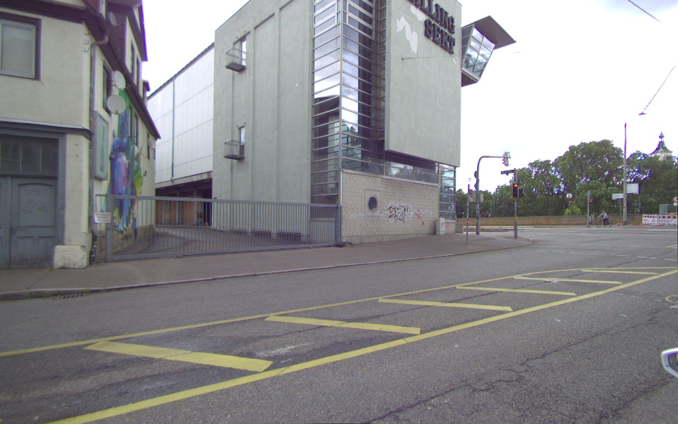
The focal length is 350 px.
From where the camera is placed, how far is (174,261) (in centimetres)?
1033

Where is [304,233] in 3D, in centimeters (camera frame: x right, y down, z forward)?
(-202, 98, 1904)

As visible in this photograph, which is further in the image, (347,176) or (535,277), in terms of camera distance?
(347,176)

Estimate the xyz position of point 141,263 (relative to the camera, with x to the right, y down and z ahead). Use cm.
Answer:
(-579, 136, 1007)

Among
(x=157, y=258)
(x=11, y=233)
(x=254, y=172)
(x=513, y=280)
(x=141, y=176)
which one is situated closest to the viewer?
(x=513, y=280)

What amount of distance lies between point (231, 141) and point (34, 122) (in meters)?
16.6

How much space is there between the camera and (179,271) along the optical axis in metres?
9.03

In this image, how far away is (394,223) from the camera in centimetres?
2081

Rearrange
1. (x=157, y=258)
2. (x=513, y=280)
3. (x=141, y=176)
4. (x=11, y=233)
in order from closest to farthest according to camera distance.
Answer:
(x=513, y=280), (x=11, y=233), (x=157, y=258), (x=141, y=176)

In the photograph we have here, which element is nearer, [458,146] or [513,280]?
[513,280]

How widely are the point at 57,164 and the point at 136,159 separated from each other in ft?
29.6

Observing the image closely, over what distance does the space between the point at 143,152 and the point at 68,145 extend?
11.9m

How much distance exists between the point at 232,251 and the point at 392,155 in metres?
11.6

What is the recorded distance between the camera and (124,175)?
15.2 m

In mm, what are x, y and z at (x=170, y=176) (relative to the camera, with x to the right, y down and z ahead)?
(-18905, -3994, 38393)

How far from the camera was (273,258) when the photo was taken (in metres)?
11.5

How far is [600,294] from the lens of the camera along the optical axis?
6456 mm

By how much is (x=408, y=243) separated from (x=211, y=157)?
18143mm

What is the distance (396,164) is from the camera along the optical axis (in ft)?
68.5

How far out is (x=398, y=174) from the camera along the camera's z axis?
21004 mm

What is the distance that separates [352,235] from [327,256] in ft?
20.0

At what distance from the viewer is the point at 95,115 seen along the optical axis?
34.4ft

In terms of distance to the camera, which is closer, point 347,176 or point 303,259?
point 303,259
